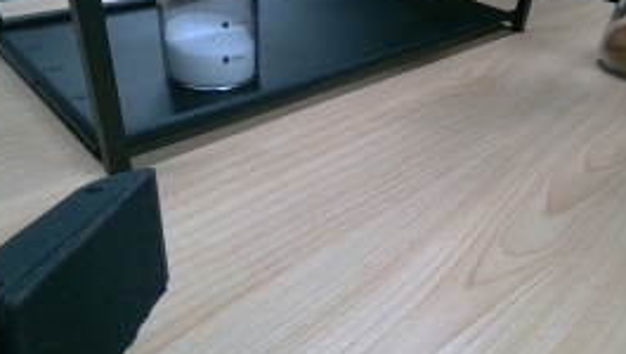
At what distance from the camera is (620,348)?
0.199 meters

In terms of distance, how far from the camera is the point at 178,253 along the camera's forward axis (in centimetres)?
23.4

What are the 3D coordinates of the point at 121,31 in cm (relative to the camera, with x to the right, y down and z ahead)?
(-14.9, -11.4, 40.7)

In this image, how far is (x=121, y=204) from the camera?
0.080m

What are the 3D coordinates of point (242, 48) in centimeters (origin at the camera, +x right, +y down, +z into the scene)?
(-4.5, -8.4, 33.4)

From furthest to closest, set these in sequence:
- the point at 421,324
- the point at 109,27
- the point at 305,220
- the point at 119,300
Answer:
the point at 109,27
the point at 305,220
the point at 421,324
the point at 119,300

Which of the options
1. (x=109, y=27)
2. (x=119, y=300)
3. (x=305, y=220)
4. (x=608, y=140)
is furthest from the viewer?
(x=109, y=27)

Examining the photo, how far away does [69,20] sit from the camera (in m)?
0.422

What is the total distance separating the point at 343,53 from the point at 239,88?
97mm

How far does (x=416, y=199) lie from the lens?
274 millimetres

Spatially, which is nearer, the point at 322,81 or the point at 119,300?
the point at 119,300

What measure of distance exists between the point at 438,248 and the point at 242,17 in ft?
0.622

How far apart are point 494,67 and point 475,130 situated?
0.118 m

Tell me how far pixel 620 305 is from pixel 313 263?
0.136 m

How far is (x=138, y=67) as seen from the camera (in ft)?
1.184

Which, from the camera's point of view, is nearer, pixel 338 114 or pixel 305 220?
pixel 305 220

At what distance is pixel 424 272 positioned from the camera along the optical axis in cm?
22.9

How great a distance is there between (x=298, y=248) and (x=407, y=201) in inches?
2.72

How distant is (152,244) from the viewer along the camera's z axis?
0.090 meters

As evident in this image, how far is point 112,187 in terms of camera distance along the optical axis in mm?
84

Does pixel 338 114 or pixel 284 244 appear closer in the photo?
pixel 284 244

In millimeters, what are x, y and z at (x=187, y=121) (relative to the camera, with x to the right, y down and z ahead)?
(-72, -33, 302)

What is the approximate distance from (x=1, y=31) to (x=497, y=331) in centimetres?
40.3
